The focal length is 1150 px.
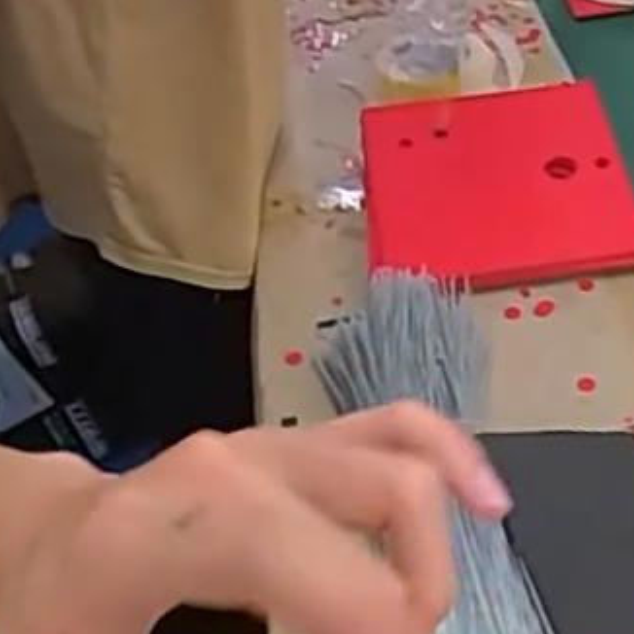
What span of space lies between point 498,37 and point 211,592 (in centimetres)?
107.3

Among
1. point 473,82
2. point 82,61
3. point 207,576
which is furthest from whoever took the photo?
point 473,82

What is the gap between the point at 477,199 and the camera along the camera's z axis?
972mm

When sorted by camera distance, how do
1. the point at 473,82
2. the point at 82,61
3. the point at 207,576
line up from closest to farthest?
the point at 207,576, the point at 82,61, the point at 473,82

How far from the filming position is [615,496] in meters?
0.755

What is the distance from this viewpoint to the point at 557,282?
0.907 m

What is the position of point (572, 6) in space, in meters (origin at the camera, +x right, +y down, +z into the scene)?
(0.297, -0.363, 1.298)

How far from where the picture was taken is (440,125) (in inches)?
40.46

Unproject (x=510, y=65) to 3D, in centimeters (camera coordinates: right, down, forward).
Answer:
(20.6, -26.9, 119.9)

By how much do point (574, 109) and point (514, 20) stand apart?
29.8 centimetres

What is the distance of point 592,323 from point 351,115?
39.4 centimetres

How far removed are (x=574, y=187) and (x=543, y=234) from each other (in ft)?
0.240

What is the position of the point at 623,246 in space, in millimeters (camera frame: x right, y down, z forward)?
(249, -57, 915)

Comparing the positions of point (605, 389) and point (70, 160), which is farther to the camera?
point (70, 160)

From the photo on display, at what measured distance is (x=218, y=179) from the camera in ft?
3.071

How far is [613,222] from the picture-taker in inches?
36.53

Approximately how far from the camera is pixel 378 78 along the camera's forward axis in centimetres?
112.2

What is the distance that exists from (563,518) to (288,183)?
1.565ft

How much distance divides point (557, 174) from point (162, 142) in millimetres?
336

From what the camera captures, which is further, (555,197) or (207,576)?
(555,197)

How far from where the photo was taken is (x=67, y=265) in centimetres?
193.3

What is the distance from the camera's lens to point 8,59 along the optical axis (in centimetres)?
95.5

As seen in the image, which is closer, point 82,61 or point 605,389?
point 605,389
